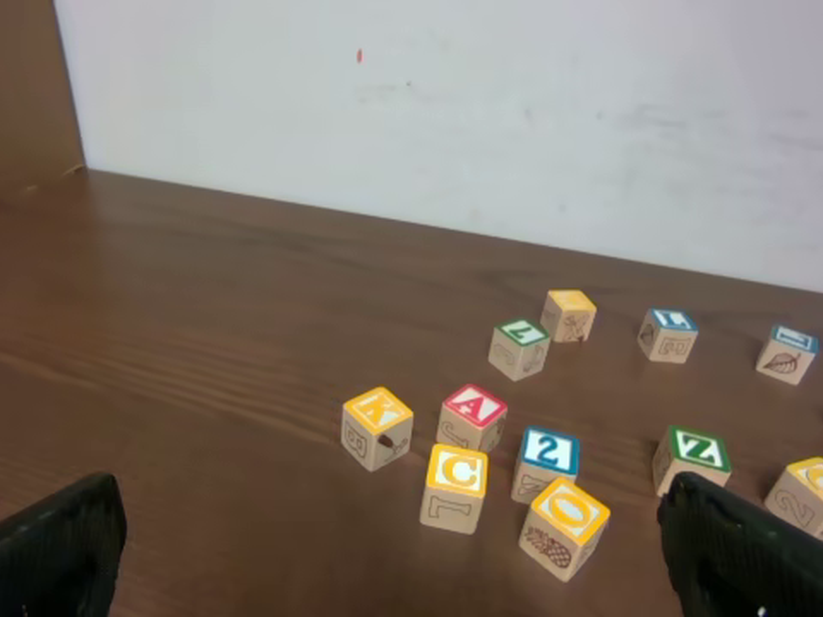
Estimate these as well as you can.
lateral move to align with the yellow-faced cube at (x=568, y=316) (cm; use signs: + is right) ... 14.0
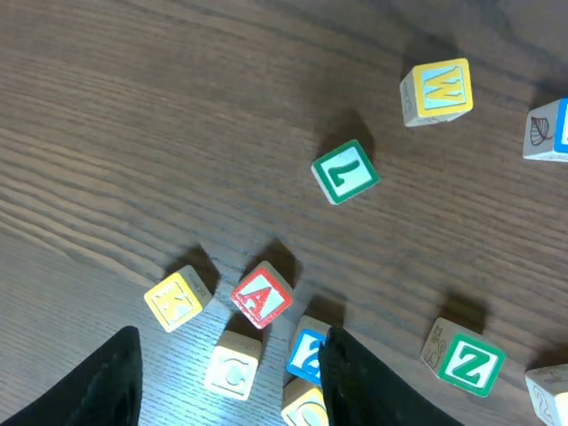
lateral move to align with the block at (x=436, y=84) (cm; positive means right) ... 12.0
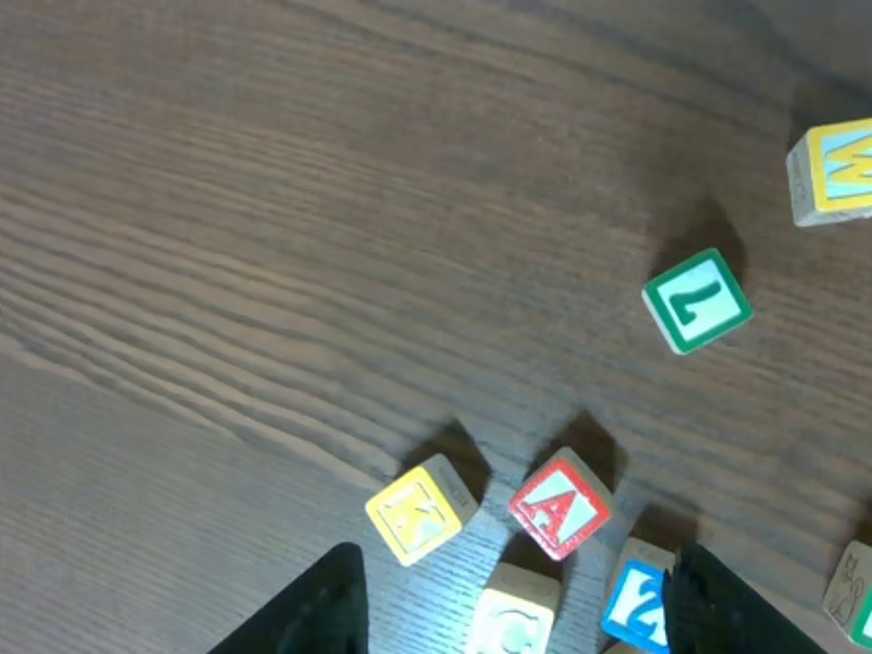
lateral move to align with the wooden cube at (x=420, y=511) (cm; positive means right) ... -3.5
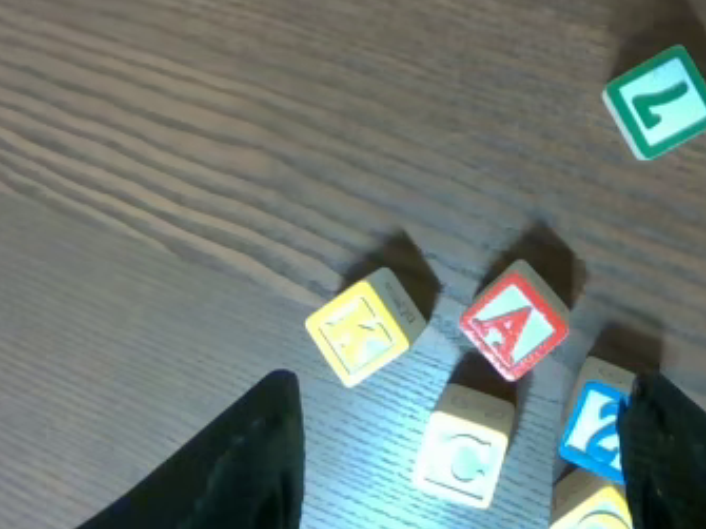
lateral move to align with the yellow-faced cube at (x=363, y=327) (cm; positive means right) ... -3.3
